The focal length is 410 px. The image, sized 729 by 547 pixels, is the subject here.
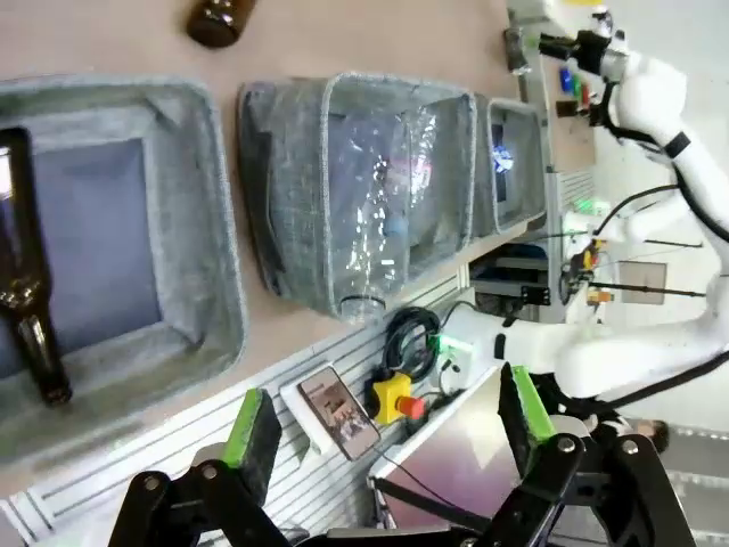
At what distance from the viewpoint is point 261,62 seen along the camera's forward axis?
37.6 cm

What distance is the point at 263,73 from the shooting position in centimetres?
38.1

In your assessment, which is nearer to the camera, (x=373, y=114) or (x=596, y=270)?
(x=373, y=114)

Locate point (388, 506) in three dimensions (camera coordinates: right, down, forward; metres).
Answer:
(0.045, 0.452, 0.739)

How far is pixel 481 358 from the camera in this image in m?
0.873

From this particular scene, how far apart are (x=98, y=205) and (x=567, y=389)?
78.6 cm

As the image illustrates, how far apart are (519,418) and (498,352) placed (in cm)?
78.1

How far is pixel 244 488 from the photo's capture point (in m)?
0.089

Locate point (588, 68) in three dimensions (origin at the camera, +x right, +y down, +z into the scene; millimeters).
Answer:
(446, -423, 671)

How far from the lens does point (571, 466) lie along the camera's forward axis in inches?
3.25

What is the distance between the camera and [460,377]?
0.931 meters

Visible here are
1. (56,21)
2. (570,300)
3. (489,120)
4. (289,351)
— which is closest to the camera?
(56,21)

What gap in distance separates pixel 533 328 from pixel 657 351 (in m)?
0.274

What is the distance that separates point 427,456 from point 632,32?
3157 mm

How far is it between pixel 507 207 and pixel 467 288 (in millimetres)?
267

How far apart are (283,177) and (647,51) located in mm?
3212

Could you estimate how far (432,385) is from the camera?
91.5cm

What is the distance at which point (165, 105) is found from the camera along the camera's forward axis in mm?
282

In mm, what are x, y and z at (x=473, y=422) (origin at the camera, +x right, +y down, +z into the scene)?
(271, 361, 983)

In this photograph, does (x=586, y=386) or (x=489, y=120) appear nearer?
(x=489, y=120)

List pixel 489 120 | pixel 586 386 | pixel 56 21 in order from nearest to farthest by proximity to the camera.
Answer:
pixel 56 21 < pixel 489 120 < pixel 586 386

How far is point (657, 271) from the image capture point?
2.140m

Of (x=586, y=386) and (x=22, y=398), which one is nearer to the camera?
(x=22, y=398)
